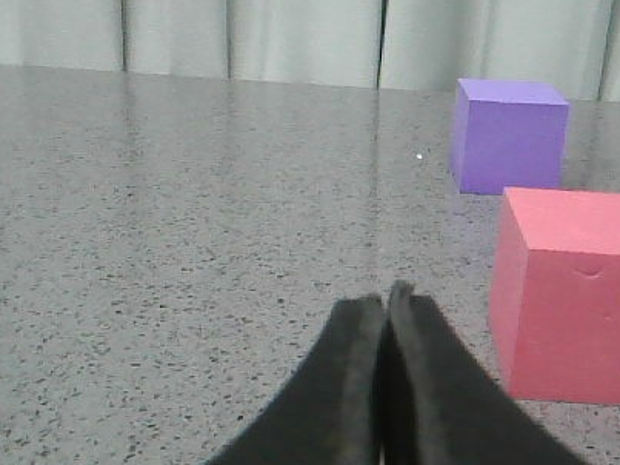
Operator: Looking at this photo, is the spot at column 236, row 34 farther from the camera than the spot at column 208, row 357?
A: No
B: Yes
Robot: B: Yes
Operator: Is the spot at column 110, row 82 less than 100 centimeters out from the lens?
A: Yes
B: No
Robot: A: Yes
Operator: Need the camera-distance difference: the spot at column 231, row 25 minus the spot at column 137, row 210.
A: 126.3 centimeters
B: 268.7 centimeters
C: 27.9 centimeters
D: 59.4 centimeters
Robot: C: 27.9 centimeters
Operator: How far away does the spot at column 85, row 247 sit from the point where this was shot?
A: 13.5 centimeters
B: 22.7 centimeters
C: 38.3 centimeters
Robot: C: 38.3 centimeters
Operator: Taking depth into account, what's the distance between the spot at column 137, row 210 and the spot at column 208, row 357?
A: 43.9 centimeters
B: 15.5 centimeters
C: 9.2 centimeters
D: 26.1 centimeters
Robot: B: 15.5 centimeters
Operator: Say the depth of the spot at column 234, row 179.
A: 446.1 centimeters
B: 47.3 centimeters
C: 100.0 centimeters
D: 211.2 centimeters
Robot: B: 47.3 centimeters
